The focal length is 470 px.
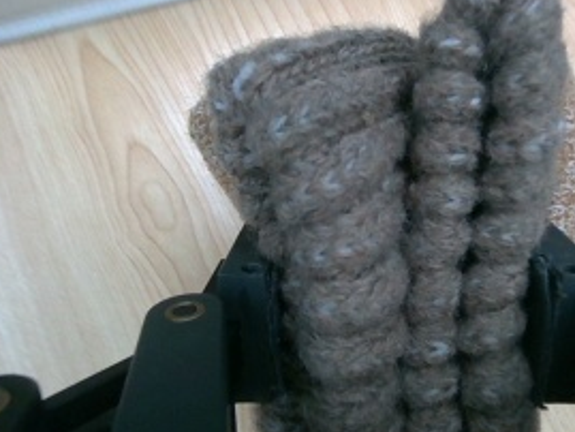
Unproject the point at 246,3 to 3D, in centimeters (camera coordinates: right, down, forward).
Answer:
(-2.1, -11.2, 24.5)

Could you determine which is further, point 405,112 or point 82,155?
point 82,155

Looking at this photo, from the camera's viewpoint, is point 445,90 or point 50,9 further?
point 50,9

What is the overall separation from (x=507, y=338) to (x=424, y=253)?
0.068ft

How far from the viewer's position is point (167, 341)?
66mm

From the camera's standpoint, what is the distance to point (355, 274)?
2.70 inches

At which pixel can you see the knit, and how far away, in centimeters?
(413,255), 7.2 centimeters

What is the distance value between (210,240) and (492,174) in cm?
16.7

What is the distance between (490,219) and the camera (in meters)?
0.071

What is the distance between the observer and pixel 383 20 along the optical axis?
25.1 cm

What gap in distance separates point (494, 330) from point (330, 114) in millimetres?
44

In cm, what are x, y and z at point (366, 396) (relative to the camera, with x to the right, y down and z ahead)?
(1.2, 2.8, 7.1)

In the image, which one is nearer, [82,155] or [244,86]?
[244,86]

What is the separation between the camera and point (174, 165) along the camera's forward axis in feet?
0.741

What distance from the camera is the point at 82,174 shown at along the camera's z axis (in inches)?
8.73

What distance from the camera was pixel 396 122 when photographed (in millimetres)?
72

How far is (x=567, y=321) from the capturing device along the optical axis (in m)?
0.069

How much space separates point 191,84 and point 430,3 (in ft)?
0.470
